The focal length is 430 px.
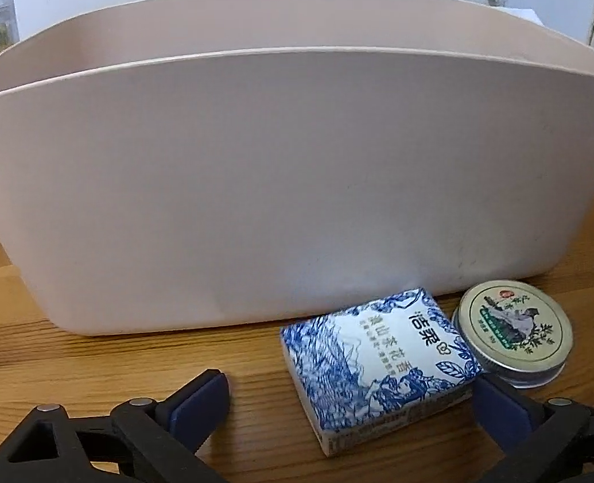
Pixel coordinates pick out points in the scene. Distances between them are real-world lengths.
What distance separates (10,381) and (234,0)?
0.261 m

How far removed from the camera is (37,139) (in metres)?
0.102

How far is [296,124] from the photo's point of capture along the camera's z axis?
11.1 centimetres

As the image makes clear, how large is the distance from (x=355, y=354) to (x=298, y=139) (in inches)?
2.96

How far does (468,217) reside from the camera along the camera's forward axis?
149mm

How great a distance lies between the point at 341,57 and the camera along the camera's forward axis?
0.098 meters

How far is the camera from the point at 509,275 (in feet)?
0.605

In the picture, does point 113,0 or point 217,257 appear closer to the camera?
point 217,257

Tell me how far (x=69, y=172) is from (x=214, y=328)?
0.097 metres

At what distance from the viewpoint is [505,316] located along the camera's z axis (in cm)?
15.9

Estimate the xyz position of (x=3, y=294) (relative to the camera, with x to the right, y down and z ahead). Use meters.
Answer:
(-0.169, 0.026, 0.200)

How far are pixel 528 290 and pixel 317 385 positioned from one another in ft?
0.347

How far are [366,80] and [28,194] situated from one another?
105 mm

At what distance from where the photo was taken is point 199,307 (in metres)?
0.164

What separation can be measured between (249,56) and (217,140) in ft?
0.083

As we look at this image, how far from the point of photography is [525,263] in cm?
17.9

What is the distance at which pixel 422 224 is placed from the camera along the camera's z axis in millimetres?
148

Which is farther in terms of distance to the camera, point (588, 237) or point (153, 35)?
point (153, 35)

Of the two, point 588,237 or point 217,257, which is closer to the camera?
point 217,257

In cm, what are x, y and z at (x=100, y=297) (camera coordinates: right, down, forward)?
(-7.7, 2.0, 15.3)

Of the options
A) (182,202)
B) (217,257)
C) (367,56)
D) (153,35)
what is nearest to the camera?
(367,56)

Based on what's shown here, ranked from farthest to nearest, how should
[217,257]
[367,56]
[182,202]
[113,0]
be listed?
[113,0] > [217,257] > [182,202] > [367,56]

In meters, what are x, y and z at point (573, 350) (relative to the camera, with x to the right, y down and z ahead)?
(0.129, 0.050, 0.166)
